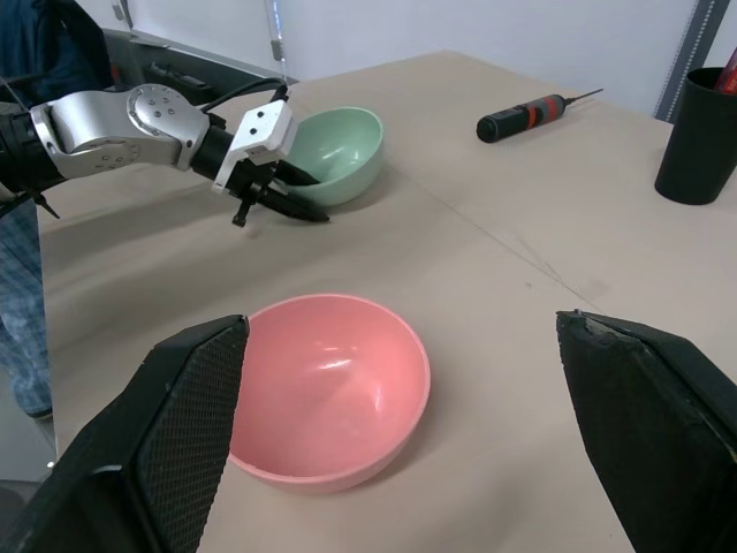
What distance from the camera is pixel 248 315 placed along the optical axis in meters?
0.376

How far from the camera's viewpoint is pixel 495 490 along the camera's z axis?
0.261 metres

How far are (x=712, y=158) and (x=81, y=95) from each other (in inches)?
22.32

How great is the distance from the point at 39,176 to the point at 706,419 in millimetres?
444

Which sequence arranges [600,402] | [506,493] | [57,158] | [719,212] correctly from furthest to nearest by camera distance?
[719,212] → [57,158] → [506,493] → [600,402]

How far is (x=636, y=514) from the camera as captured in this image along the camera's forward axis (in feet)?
0.236

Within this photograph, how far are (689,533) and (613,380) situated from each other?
0.078ft

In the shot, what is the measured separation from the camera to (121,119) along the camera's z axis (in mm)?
370

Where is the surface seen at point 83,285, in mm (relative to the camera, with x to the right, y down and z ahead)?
(-255, 8, 412)

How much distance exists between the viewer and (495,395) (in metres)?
0.307

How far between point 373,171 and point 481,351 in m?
0.233

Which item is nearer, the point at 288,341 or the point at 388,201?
the point at 288,341

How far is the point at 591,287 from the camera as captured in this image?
0.385 metres

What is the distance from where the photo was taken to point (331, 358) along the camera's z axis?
12.66 inches

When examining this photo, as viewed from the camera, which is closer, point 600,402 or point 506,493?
point 600,402

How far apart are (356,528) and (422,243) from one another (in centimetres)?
26.5

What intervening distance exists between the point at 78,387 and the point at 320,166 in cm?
33.8

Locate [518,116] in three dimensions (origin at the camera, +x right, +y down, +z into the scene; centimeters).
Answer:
(20.6, -21.0, 59.5)

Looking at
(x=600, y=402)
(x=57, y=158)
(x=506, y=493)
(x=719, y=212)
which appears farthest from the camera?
(x=719, y=212)

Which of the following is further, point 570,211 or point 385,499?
point 570,211

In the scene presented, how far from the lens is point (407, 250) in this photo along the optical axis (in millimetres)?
435

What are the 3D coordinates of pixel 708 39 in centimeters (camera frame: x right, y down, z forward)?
(51.4, -35.1, 66.8)

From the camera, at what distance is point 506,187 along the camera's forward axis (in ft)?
1.689
